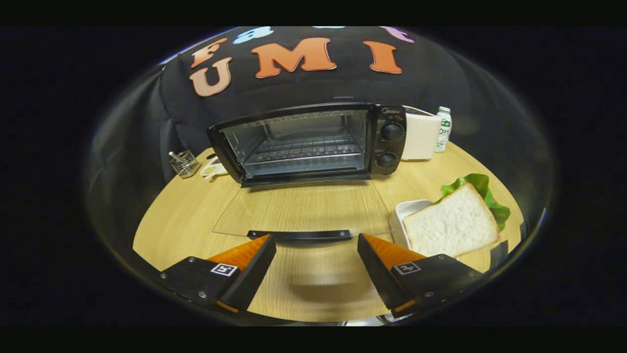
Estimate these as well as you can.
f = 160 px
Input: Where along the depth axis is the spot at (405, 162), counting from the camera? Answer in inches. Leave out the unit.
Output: 14.9
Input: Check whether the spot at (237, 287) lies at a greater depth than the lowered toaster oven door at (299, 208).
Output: Nope.
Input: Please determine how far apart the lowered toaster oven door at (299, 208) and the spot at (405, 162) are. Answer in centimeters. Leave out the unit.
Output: 30.3
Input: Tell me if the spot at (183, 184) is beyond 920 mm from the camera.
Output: Nope.
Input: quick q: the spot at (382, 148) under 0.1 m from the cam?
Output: Nope.
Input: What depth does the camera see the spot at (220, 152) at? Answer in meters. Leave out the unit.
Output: 0.286
